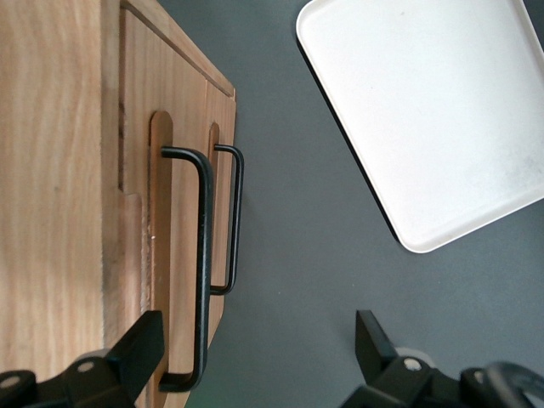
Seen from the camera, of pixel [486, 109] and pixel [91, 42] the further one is pixel [486, 109].
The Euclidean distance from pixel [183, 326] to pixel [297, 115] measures 31.9cm.
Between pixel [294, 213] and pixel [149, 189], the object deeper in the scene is pixel [294, 213].
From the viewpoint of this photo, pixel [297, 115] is 46.6cm away.
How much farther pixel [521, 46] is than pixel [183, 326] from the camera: 15.9cm.
